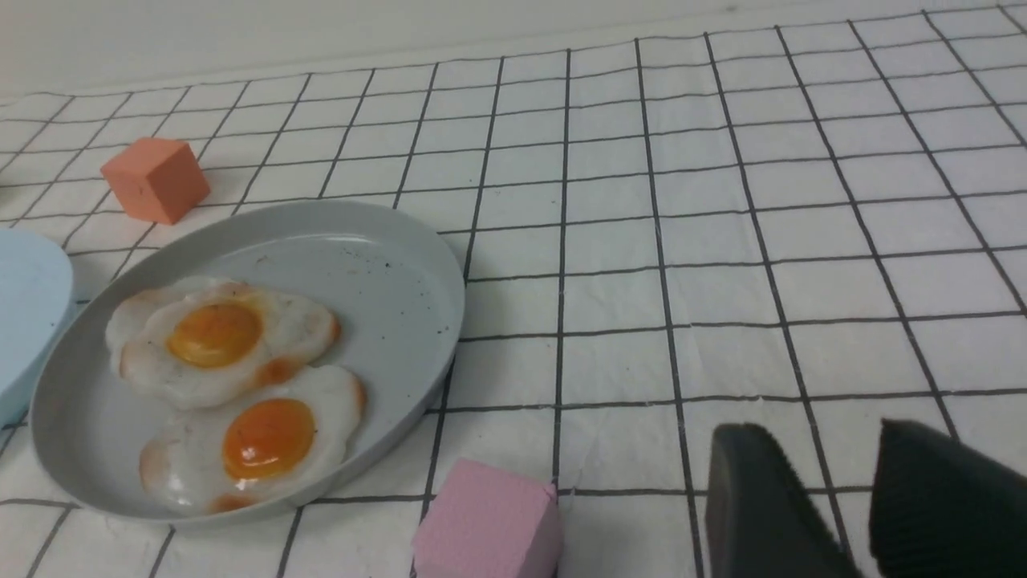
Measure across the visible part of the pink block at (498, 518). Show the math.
Actual size ≈ 4.3 cm
Endpoints: (424, 518), (560, 518)
Size in pixels = 560 − 424 = 136 px
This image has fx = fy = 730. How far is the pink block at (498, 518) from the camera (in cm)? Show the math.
Distance from the camera = focal length × actual size / size in pixels = 730 × 4.3 / 136 = 23.1 cm
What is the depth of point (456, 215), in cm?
39.4
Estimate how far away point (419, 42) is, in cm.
55.3
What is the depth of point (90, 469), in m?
0.292
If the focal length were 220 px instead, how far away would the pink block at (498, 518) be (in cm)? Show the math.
Distance from the camera = focal length × actual size / size in pixels = 220 × 4.3 / 136 = 7.0 cm
